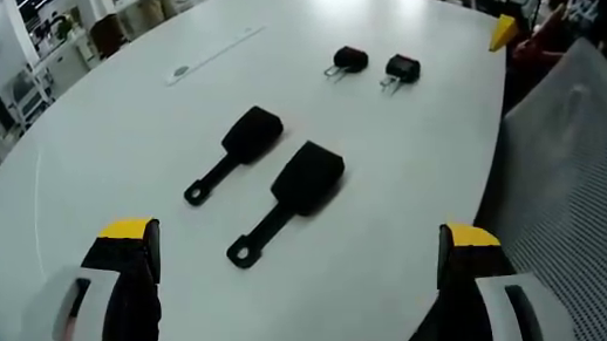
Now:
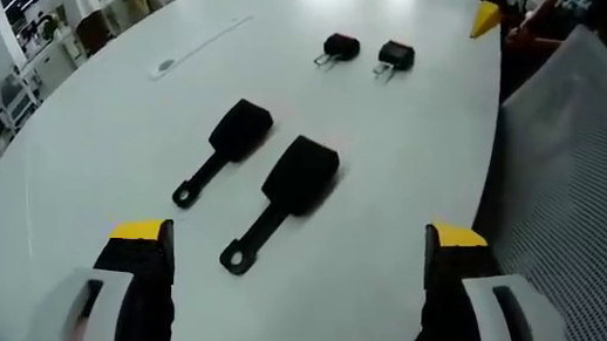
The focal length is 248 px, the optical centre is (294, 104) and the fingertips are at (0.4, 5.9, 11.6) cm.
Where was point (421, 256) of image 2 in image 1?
[431, 257]
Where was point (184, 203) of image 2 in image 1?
[195, 200]
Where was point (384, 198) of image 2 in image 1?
[387, 202]
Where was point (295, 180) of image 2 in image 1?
[302, 182]
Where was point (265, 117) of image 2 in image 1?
[276, 123]
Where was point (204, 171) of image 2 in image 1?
[216, 172]
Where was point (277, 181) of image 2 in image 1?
[285, 182]
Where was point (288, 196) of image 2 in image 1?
[295, 197]
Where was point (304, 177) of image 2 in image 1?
[310, 180]
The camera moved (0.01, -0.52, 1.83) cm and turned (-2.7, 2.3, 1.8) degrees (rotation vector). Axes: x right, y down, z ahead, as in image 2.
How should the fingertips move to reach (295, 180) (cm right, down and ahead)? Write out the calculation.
Match in image 1: (302, 182)
Lens distortion: too large to triangulate
Depth: about 23.3 cm
Right of the camera: about 0.0 cm
Down from the camera: about 7.3 cm
Offset = (right, down, depth) - fingertips = (0.0, 7.3, 23.3) - (0.4, 5.9, 11.6) = (-0.4, 1.4, 11.7) cm
Between the fingers? no
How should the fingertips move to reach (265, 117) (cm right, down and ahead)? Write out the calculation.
Match in image 1: (276, 123)
Lens distortion: small
Corrected for the turn = (276, 123) rotated by (2.7, -2.3, -1.8) degrees = (266, 112)
Disparity in y = 112 - 117 = -5 px, too small to triangulate
Depth: about 30.3 cm
Right of the camera = (x - centre x) * depth / focal length = (265 - 294) * 30.3 / 248 = -3.5 cm
Down from the camera = (y - centre y) * depth / focal length = (117 - 104) * 30.3 / 248 = 1.6 cm
Offset = (right, down, depth) - fingertips = (-3.5, 1.6, 30.3) - (0.4, 5.9, 11.6) = (-3.9, -4.3, 18.7) cm
Between the fingers? no
